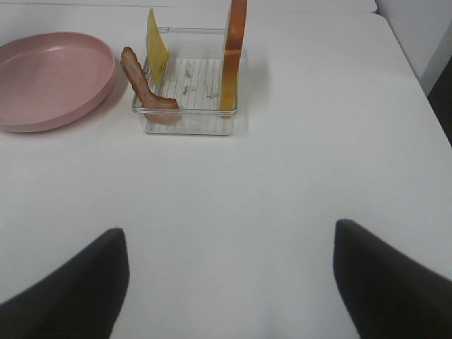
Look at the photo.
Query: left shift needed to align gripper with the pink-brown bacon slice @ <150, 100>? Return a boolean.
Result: True
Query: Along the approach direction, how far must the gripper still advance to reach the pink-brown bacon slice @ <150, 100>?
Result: 347 millimeters.
